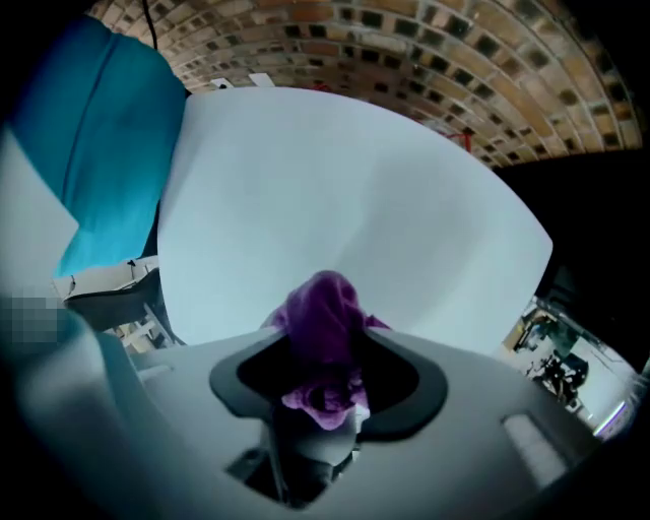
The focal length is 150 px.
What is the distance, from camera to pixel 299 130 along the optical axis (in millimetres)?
153

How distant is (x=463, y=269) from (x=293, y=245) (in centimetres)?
24.0

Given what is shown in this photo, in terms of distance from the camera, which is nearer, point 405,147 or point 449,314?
point 405,147

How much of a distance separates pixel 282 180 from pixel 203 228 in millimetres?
154

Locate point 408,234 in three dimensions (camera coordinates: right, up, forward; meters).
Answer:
(0.100, 0.026, 0.172)

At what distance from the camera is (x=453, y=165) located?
139 millimetres

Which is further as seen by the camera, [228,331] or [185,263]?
[228,331]

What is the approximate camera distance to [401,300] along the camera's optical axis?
0.198m

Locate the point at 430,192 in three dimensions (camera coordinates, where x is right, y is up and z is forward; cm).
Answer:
(12.3, 7.5, 15.5)

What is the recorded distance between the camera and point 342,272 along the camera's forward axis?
0.647 ft

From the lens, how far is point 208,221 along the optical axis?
201 millimetres

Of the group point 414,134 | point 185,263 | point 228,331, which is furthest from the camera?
point 228,331

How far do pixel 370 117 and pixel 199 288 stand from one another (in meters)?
0.384

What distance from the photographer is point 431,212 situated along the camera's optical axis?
0.161m

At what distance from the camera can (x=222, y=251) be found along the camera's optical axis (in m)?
0.212

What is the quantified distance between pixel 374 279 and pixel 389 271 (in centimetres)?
2.2

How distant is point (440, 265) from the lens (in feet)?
0.582

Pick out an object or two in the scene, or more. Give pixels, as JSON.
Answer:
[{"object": "purple cloth", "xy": [323, 316]}]
